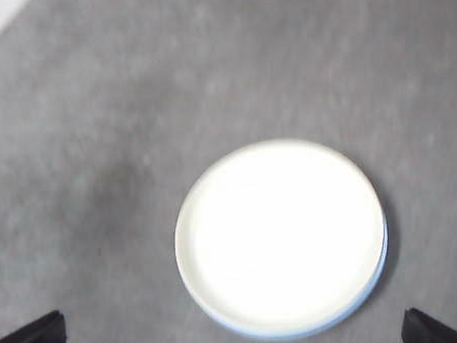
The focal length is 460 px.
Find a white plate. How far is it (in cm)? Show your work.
Location: (278, 236)
Opposite edges: (174, 239), (387, 239)
Size in the image = 387 − 174 = 213 px
Physical size ≈ 21.2 cm
Distance from the camera = focal length × physical size / size in the image = 460 × 21.2 / 213 = 45.8 cm
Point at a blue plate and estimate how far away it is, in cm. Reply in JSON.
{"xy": [368, 287], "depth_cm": 40.4}
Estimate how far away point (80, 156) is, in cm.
62.4
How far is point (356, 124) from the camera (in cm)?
52.0
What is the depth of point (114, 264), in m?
0.518
